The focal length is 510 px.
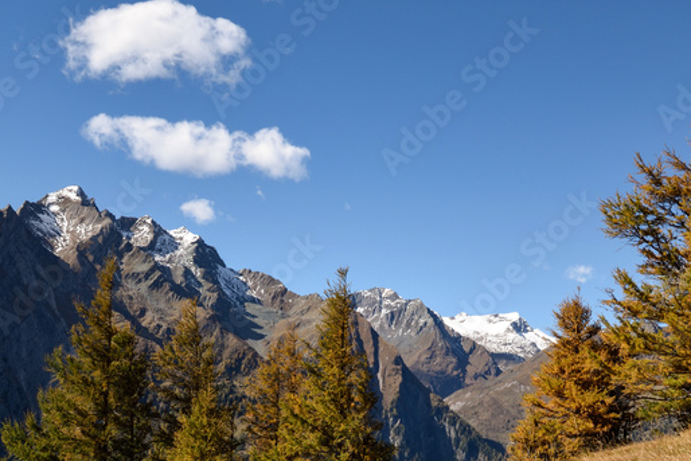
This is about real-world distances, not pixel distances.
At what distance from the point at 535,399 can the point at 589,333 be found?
405 cm

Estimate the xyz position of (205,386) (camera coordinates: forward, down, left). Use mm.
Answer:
(25170, 8056, 6978)

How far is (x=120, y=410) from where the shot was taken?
2109 centimetres

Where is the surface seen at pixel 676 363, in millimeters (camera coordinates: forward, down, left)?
(14782, 4160, -10145)

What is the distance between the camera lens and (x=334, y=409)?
1931 cm

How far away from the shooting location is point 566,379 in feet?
72.2

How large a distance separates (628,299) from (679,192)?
150 inches

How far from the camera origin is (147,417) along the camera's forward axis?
71.5 feet

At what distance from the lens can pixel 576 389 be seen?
21.6 m

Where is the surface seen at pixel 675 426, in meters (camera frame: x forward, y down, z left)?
(16.31, 6.83, -11.38)

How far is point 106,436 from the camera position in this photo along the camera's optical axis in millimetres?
20248

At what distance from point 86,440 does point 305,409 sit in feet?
29.3

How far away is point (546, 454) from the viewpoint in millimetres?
23550

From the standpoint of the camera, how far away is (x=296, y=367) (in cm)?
2666

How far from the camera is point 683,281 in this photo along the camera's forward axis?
49.8ft

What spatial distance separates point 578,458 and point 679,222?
8.49m

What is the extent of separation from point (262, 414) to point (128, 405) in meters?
7.35

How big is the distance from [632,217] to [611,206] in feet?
2.43
